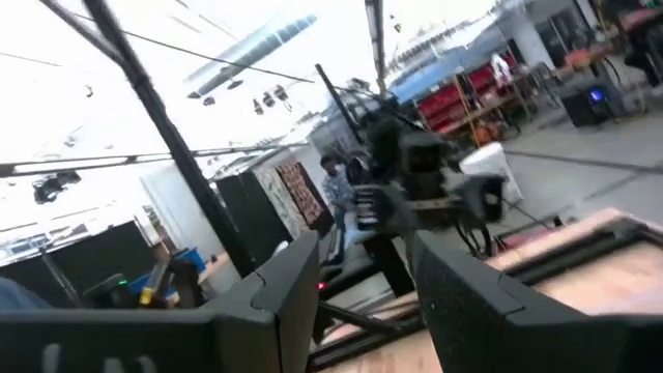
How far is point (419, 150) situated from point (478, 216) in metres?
0.111

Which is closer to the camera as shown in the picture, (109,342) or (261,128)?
(109,342)

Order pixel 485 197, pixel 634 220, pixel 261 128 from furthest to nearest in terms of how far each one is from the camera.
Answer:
pixel 261 128 → pixel 634 220 → pixel 485 197

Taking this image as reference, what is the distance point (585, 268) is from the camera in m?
0.632

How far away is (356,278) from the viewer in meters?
1.197

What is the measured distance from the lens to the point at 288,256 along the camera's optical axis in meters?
0.084

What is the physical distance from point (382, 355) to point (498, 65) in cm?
517.2

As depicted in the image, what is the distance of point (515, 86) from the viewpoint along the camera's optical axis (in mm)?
4853

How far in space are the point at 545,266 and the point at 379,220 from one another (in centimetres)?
47.1

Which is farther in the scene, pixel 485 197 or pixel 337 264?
pixel 337 264

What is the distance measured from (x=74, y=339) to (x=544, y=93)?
19.281 ft

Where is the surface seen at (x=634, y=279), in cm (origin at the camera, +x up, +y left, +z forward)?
(-15.0, -49.7, 54.6)

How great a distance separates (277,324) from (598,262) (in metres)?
0.772

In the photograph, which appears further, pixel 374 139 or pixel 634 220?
pixel 634 220

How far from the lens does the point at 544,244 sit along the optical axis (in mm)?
770

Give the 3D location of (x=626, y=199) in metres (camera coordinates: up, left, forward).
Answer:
(-0.081, -2.130, 2.404)

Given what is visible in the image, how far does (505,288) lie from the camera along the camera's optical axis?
2.65 inches

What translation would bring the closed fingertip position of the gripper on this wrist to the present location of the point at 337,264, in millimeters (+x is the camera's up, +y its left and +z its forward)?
(-282, -4, 1206)

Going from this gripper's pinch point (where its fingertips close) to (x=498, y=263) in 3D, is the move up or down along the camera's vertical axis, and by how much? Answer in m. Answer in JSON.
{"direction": "down", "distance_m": 0.166}

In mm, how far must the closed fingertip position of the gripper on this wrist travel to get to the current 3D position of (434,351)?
645

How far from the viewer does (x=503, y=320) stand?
0.204 feet

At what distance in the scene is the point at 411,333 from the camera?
0.743 metres

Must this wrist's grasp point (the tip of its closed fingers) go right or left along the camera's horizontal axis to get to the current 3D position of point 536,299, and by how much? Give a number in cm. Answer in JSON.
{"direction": "right", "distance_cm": 2.8}

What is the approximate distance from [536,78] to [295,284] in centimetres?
582.0

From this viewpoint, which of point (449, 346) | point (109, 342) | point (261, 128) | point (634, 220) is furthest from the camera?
point (261, 128)

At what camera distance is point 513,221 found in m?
3.071

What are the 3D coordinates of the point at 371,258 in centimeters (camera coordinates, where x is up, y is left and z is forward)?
(-25.4, -13.7, 121.0)
